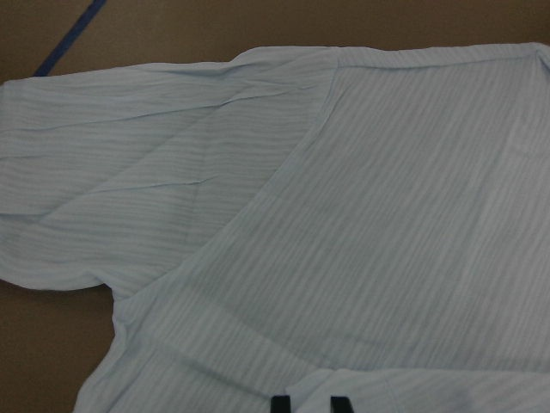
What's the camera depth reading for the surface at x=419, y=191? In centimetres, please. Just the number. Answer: 24.9
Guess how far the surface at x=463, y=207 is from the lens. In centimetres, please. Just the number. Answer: 24.5
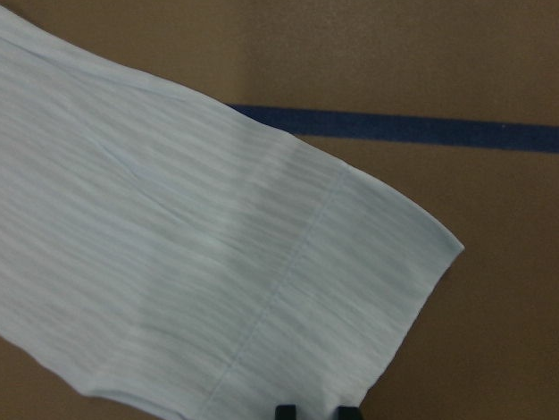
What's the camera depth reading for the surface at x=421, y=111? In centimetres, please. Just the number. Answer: 15.4
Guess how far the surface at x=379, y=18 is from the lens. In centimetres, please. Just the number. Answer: 15.6
